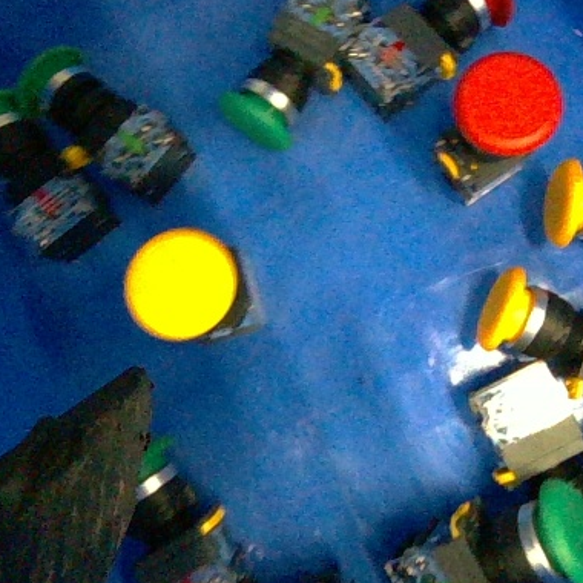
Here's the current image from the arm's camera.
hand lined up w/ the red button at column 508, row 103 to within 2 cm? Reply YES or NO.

NO.

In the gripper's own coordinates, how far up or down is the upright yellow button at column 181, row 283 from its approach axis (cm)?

Down 3.7 cm.

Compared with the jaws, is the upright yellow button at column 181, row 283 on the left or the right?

Left.

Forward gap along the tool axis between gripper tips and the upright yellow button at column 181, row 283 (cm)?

About 9.7 cm.

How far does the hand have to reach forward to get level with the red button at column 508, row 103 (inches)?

About 5.7 in.

